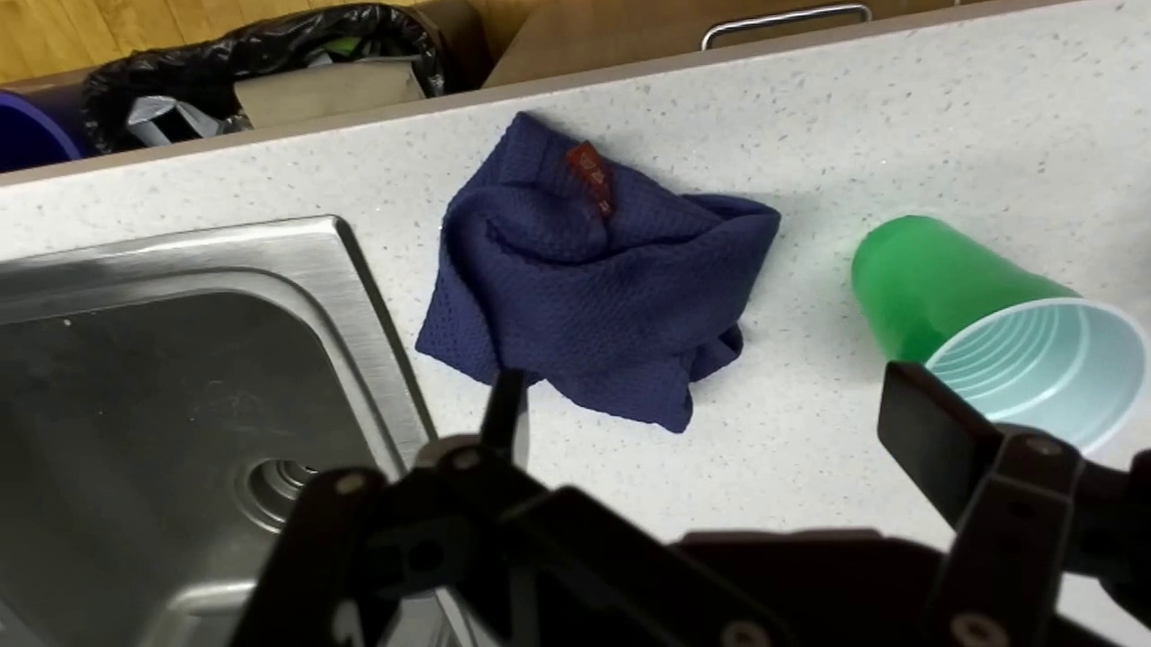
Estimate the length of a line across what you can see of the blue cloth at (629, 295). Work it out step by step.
Actual size ~ 17.4 cm
Edges: (442, 224), (741, 338)
Size in the image = sqrt((741 - 442)**2 + (338 - 224)**2) = 320 px
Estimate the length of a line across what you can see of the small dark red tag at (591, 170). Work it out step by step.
Actual size ~ 3.3 cm
Edges: (576, 146), (612, 203)
Size in the image = sqrt((612 - 576)**2 + (203 - 146)**2) = 67 px
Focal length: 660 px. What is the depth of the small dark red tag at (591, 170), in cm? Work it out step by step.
Distance from the camera = focal length * actual size / size in the image = 660 * 3.3 / 67 = 32.5 cm
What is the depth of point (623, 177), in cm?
31.8
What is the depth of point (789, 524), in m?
0.468
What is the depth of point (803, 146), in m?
0.327
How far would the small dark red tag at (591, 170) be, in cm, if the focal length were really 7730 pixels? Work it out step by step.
Distance from the camera = focal length * actual size / size in the image = 7730 * 3.3 / 67 = 380.7 cm
